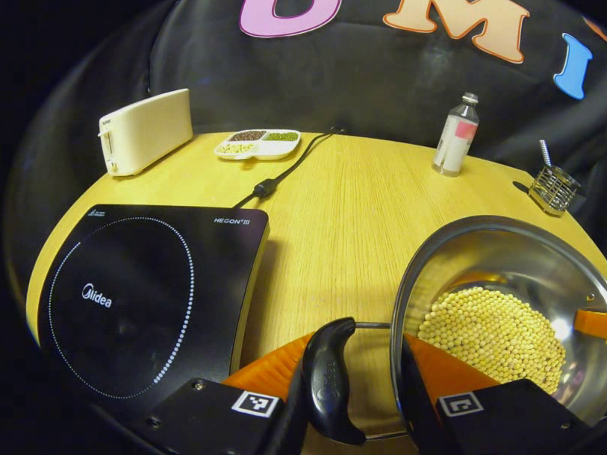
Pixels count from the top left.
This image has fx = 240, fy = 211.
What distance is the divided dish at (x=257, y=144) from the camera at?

0.421 m.

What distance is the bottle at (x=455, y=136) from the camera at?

0.331 m.

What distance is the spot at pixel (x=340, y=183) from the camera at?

0.345 m.

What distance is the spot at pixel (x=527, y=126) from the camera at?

0.355 m.

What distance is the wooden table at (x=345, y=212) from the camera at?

0.290 m.

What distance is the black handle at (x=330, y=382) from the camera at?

0.084 m.

